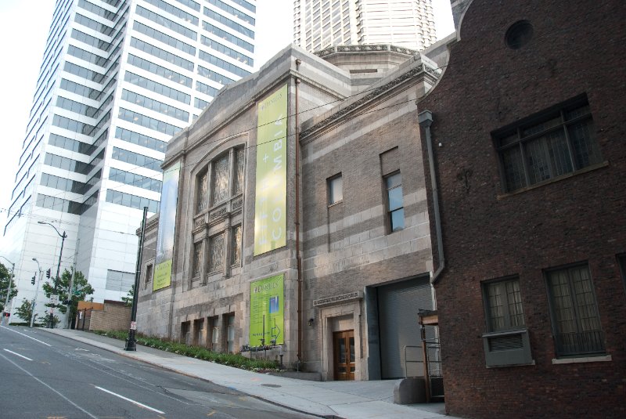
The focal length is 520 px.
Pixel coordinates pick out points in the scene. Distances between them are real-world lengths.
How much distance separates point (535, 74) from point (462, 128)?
8.34 feet

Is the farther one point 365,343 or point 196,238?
point 196,238

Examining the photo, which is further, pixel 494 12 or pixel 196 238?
pixel 196 238

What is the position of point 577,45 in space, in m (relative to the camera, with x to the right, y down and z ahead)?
(6.92, -4.28, 13.56)

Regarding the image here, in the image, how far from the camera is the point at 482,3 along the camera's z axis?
629 inches

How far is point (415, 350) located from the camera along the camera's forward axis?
824 inches

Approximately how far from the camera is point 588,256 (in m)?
12.2

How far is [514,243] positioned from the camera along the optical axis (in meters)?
13.7

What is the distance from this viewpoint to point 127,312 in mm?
48094

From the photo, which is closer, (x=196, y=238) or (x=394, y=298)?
(x=394, y=298)

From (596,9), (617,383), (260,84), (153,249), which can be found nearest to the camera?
(617,383)

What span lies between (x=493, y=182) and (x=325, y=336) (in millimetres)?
12564

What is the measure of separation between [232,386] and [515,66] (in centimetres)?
1370

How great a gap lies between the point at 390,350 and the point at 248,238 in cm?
1171

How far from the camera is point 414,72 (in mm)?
22859

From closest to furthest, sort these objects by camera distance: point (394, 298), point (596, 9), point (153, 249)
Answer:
point (596, 9), point (394, 298), point (153, 249)

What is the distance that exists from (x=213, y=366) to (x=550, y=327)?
1624 centimetres

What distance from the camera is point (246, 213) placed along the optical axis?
30.9m

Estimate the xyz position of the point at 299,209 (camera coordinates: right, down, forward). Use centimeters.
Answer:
(-72, 0, 2733)

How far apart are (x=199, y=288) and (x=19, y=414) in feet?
79.2

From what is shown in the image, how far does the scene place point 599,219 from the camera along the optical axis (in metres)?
12.2

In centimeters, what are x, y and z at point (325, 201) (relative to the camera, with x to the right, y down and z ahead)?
(62, -40, 2639)

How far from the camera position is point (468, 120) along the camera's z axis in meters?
15.7
